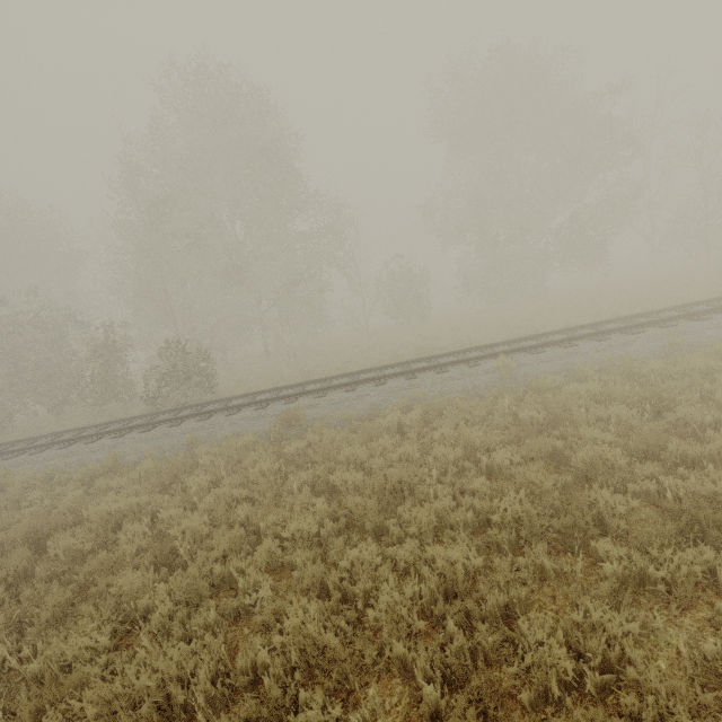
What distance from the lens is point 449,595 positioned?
13.2 feet

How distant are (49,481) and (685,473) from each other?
14541 mm

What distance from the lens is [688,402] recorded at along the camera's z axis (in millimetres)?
6938

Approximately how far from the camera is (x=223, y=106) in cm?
2147

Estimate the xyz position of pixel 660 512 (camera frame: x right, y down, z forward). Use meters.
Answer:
(3.90, 1.97, 4.70)

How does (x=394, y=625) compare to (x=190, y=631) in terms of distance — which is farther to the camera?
(x=190, y=631)

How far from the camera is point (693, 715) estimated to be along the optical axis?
2.52m

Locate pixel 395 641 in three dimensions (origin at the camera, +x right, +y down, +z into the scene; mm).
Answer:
(324, 2644, 3404)

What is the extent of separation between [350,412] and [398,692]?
7.11 meters

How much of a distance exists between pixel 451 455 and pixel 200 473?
18.7ft

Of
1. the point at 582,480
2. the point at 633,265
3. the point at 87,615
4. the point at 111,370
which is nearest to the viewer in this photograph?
the point at 87,615

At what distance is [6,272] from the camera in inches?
1098

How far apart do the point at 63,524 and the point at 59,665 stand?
4.30 meters

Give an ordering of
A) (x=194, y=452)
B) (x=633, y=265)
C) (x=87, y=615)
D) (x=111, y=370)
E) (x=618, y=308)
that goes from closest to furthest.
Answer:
(x=87, y=615) → (x=194, y=452) → (x=618, y=308) → (x=111, y=370) → (x=633, y=265)

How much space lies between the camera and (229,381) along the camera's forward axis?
20.1 meters

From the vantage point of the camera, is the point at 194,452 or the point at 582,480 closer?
the point at 582,480

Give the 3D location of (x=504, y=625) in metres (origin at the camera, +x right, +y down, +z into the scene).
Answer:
(1.46, 2.68, 3.66)

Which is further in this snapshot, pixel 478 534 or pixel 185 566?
pixel 185 566

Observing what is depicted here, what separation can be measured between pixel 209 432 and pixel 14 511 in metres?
4.50

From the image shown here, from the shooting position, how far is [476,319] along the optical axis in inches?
917

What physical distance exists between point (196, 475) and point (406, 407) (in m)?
5.42

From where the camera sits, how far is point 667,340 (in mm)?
10219

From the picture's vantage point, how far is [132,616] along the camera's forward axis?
15.1 ft
